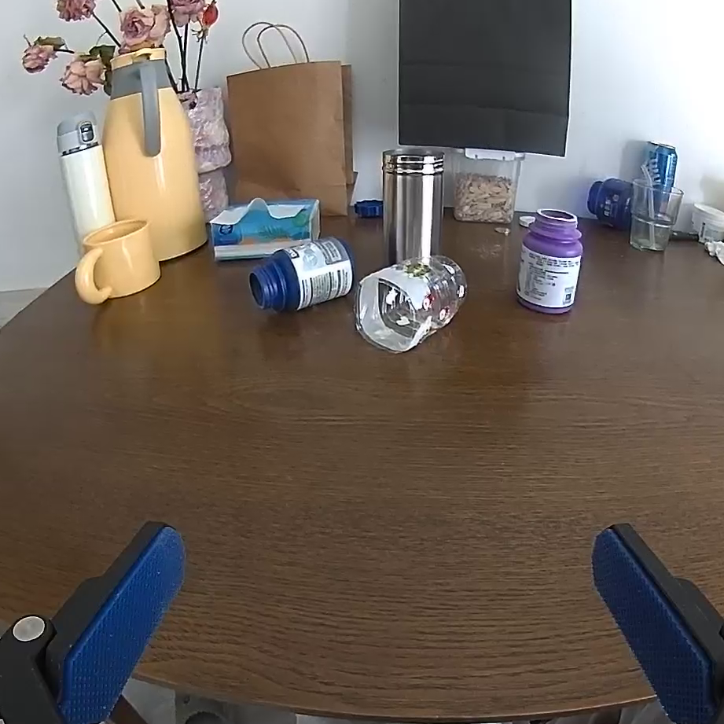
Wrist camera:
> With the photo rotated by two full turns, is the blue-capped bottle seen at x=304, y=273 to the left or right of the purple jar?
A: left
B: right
A
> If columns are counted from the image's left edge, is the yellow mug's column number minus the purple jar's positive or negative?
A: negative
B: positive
A
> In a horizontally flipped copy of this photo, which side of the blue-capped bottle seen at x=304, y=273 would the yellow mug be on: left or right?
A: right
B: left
A
